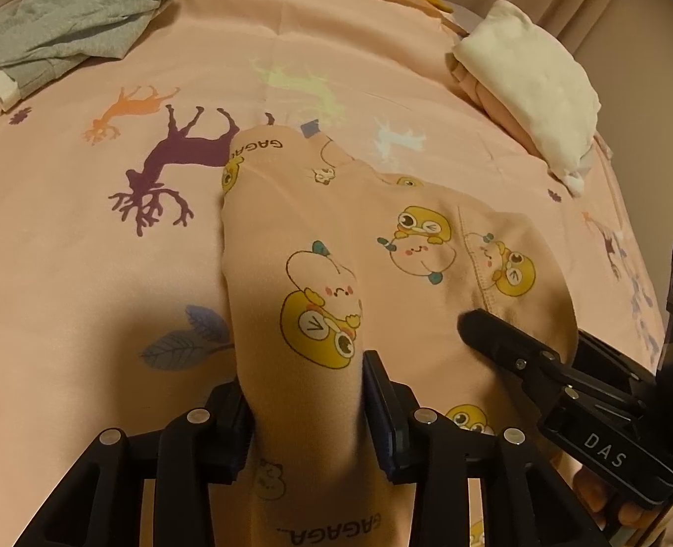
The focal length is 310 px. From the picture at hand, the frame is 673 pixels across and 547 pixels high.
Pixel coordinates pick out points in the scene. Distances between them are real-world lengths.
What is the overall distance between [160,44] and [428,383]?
1.250 ft

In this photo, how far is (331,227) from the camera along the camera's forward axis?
0.440 feet

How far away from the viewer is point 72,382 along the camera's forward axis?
0.280 ft

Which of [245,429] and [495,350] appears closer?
[245,429]

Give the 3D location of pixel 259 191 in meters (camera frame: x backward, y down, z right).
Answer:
(-0.119, -0.034, -0.031)

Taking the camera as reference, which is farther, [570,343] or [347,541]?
[570,343]

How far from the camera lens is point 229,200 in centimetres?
12.1

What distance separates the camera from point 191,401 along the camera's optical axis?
0.10 m

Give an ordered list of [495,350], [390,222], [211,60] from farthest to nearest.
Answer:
[211,60] > [390,222] > [495,350]

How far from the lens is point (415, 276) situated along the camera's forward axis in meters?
0.15

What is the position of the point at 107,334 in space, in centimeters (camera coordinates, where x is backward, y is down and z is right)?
(-10.2, 2.6, -9.7)

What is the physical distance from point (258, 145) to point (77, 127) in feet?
0.50

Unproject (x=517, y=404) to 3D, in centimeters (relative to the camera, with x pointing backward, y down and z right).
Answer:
(-12.2, 6.3, 9.2)

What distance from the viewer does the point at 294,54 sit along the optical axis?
0.870 ft

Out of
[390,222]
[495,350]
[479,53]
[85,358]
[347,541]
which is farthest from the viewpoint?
[479,53]

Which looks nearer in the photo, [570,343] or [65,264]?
[65,264]

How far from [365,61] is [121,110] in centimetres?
28.3

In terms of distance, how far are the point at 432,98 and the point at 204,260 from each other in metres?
0.33

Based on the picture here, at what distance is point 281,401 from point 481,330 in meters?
0.10

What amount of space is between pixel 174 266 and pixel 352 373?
94 millimetres

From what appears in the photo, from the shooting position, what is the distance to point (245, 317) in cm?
9.6

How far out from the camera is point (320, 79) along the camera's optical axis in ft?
0.81

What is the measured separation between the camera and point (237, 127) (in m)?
0.18
